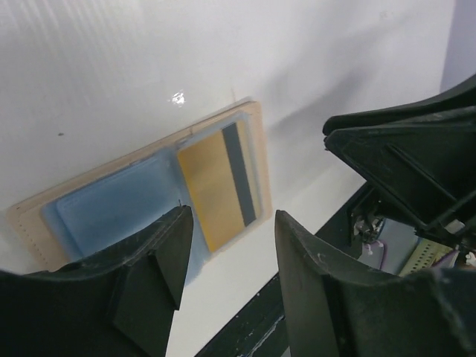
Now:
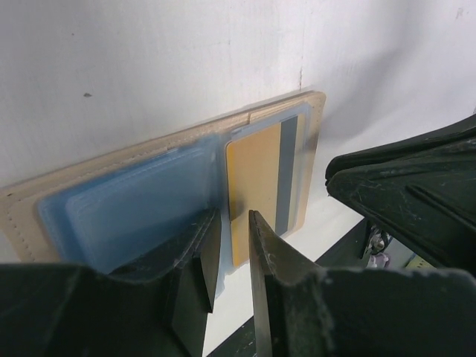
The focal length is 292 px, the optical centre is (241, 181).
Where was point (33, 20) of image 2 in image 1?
[18, 93]
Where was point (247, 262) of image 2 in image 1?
[222, 250]
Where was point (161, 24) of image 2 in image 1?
[106, 78]
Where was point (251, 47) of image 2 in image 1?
[182, 79]
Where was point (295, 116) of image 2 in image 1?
[234, 123]
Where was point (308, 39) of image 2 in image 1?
[231, 64]
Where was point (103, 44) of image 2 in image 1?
[66, 99]
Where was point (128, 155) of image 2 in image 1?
[98, 172]
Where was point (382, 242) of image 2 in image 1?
[368, 228]
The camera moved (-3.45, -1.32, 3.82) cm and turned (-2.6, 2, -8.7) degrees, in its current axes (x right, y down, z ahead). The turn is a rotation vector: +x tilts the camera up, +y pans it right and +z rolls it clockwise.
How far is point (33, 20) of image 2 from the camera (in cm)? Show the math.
In image 1: (18, 93)
Lens distortion: small
Corrected for the turn = (18, 93) rotated by (2.6, -2, 8.7) degrees = (15, 40)
Shift in y = 40 - 20 = 20 px
Pixels from centre = 40 - 181 = -141 px
Depth = (focal length · move down - pixels from centre · move ahead) / shift = (292 · (-1.32) - (-141) · 3.82) / 20 = (-385.44 - (-538.62)) / 20 = 153.18 / 20 = 7.7 cm
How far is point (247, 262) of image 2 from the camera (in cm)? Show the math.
In image 1: (222, 250)
Lens distortion: small
Corrected for the turn = (222, 250) rotated by (2.6, -2, 8.7) degrees = (203, 232)
Shift in x = 203 - 247 = -44 px
Pixels from centre = 203 - 241 = -38 px
Depth = (focal length · move right - pixels from centre · move ahead) / shift = (292 · (-3.45) - (-38) · 3.82) / (-44) = (-1007.4 - (-145.16)) / (-44) = -862.24 / (-44) = 19.6 cm
